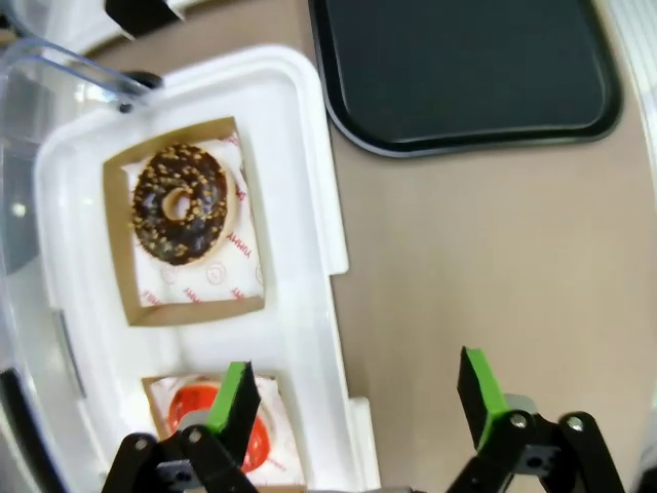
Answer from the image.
<question>From the camera's viewpoint, is point <256, 46> closer in than point <218, 455>? Answer yes or no.</question>
<answer>No</answer>
<question>How far back from the lens is point <643, 264>?</question>
<answer>26 centimeters</answer>
<question>How far away does point <109, 207> sit from the point where this was shot?</question>
<answer>27 centimeters</answer>
